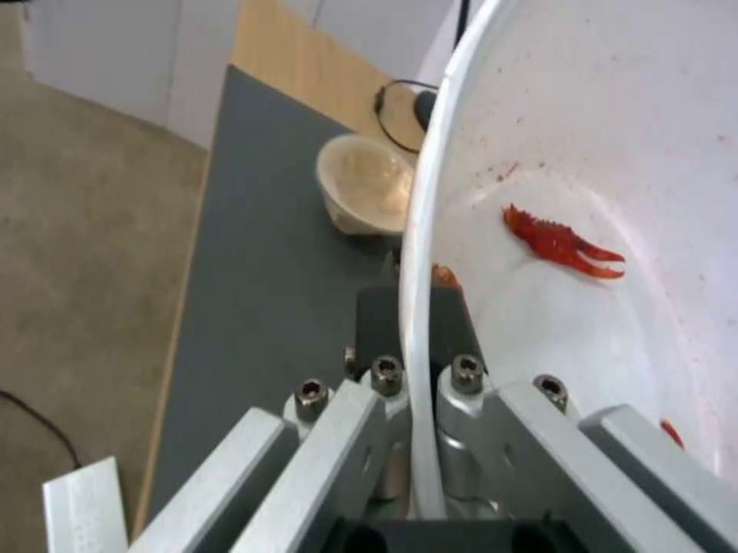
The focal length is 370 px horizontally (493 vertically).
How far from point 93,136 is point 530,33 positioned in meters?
1.599

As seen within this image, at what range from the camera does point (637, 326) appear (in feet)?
0.672

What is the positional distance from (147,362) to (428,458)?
120.1 centimetres

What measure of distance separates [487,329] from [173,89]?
1549 millimetres

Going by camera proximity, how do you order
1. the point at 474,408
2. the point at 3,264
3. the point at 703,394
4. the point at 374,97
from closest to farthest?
the point at 474,408 < the point at 703,394 < the point at 374,97 < the point at 3,264

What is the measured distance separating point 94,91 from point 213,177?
1204 millimetres

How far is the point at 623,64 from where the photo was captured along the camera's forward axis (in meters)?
0.175

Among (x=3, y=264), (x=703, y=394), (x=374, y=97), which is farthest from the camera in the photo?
(x=3, y=264)

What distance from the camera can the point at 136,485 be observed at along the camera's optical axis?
939 mm

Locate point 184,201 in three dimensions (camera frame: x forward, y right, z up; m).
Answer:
(1.390, -0.693, 0.204)

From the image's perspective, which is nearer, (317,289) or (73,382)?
(317,289)

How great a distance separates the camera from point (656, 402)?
0.199 meters

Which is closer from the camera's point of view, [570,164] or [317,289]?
[570,164]

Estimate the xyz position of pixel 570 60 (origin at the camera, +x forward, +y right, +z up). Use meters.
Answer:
(0.171, 0.092, 0.074)

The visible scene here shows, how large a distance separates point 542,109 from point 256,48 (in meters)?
0.700

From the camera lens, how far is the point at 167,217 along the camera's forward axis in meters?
1.323

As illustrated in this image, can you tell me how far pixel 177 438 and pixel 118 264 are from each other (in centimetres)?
100.8

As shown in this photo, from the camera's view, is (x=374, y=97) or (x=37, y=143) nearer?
(x=374, y=97)

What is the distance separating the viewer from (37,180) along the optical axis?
3.786 feet

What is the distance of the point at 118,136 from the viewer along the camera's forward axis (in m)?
1.372

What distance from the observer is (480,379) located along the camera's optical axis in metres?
0.094

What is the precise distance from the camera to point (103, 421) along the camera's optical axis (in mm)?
967

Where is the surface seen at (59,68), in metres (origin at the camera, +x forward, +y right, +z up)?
(1.300, -1.092, 0.542)
